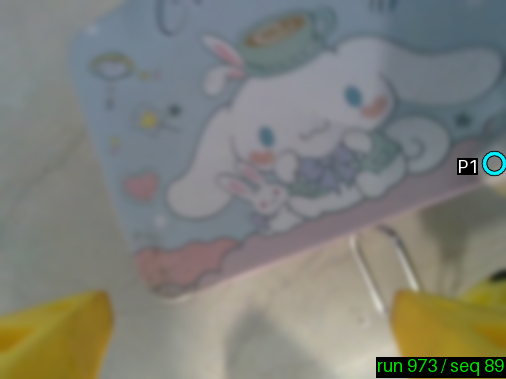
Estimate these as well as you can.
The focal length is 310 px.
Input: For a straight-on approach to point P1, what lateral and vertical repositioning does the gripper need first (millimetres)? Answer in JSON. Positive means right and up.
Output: {"right_mm": 55, "up_mm": 47}
